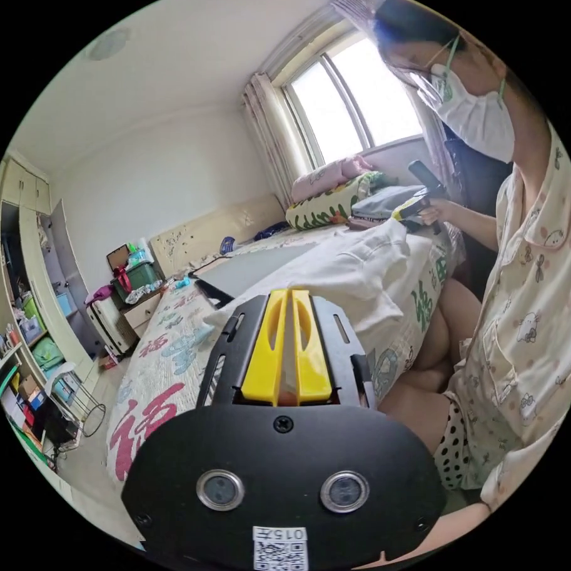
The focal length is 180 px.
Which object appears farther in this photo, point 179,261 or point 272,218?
point 272,218

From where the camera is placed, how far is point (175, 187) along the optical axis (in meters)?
2.83

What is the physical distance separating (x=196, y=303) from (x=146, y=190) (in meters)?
3.30

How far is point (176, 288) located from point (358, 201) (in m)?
2.41

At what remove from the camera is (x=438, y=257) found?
641mm

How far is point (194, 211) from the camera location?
315.5 cm

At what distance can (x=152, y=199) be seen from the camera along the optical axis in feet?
8.71

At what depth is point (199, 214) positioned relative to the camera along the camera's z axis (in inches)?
126.61

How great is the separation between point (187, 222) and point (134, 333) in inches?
93.14

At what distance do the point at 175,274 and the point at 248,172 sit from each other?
2756 millimetres

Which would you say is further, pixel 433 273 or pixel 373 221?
pixel 373 221

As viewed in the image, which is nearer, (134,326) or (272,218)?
(134,326)

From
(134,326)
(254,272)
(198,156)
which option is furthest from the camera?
(198,156)

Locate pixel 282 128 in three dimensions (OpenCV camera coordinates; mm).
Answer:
(-73, -3033, 2599)

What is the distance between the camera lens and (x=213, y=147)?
2.97 m

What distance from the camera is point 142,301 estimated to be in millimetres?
2258

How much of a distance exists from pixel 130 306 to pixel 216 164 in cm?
327.4

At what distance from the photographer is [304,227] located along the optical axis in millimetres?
2463

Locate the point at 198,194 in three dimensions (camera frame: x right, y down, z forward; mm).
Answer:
(-1811, -1893, 3120)

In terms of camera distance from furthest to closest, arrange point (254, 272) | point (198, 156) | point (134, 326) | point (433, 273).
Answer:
point (198, 156), point (134, 326), point (254, 272), point (433, 273)

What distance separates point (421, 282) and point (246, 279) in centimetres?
88.4

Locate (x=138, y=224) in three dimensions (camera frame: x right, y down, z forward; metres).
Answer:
(-2.883, -1.188, 2.616)

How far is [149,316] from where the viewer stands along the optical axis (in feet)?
7.55
